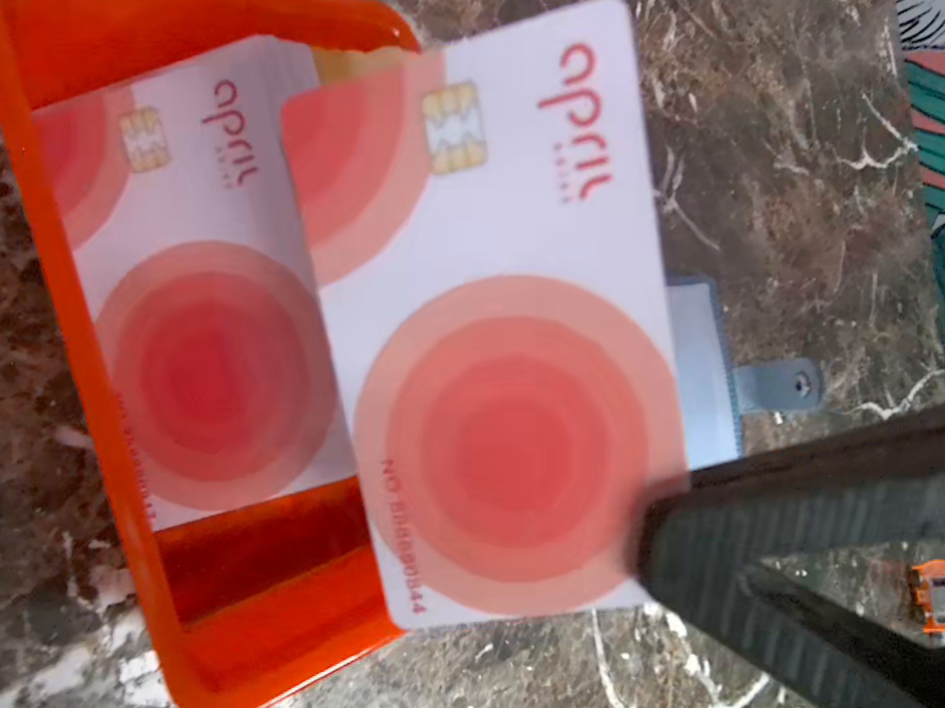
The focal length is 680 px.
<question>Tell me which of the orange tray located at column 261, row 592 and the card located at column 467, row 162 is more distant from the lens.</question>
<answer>the orange tray</answer>
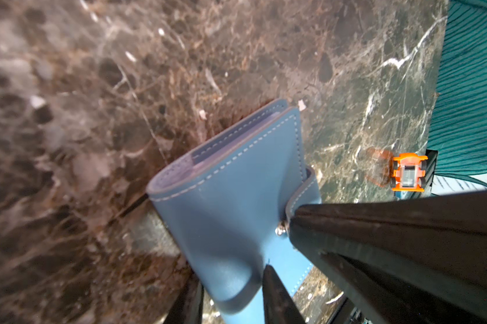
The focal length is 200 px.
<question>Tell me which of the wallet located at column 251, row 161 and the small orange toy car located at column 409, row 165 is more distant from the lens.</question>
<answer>the small orange toy car</answer>
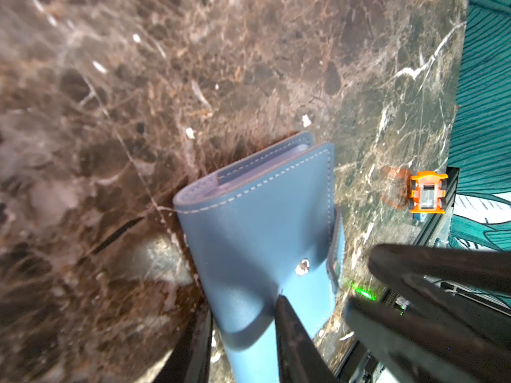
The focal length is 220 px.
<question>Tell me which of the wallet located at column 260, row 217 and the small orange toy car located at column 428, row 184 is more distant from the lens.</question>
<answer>the small orange toy car</answer>
